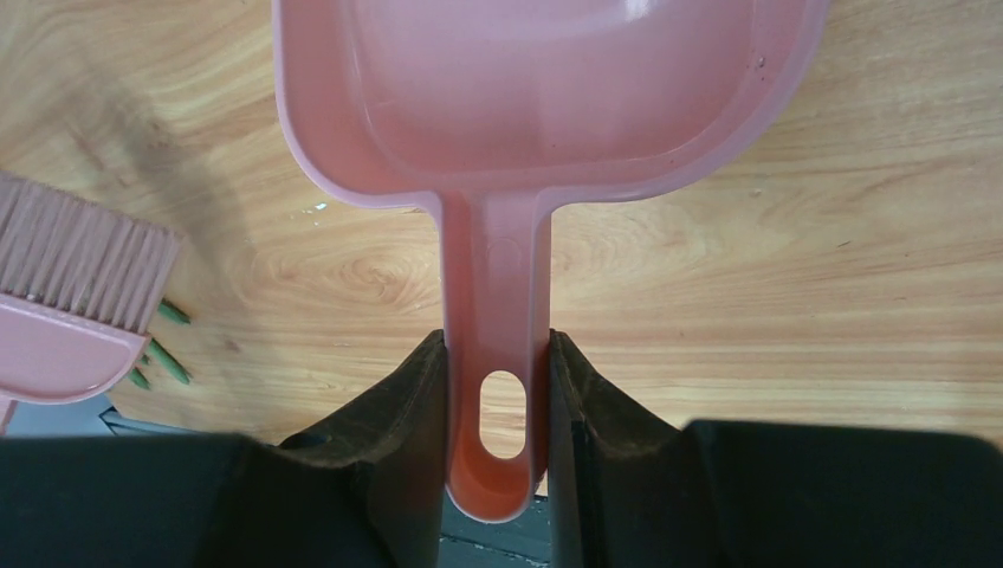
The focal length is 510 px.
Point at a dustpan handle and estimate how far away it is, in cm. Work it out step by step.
Pixel: (492, 225)
Edge pixels: (493, 195), (493, 521)
Size in pixels = 521 - 195 = 326 px
Real size: about 7.9 cm
Distance from the camera = focal length * real size / size in pixels = 510 * 7.9 / 326 = 12.4 cm
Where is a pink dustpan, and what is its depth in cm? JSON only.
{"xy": [485, 111], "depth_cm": 13.8}
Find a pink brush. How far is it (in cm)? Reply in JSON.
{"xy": [85, 257], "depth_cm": 27.2}
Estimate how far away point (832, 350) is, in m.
0.193
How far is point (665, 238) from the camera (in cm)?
19.9
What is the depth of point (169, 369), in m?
0.469
